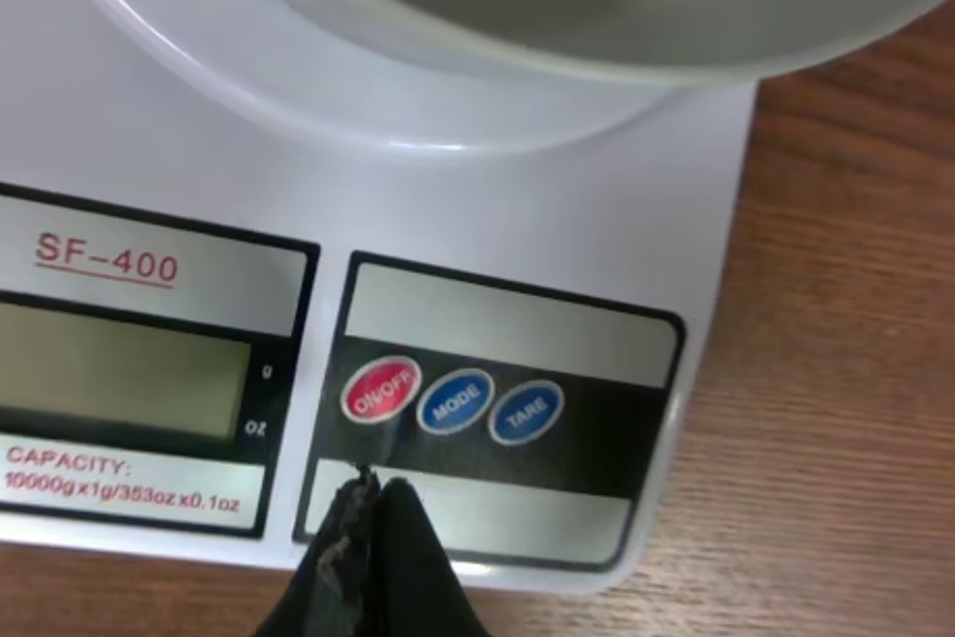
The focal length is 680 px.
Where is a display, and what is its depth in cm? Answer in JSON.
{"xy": [21, 359], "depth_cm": 11.3}
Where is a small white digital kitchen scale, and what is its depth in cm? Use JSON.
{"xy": [229, 277], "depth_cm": 11.7}
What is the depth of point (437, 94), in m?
0.10
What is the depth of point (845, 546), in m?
0.17
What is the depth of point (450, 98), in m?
0.10
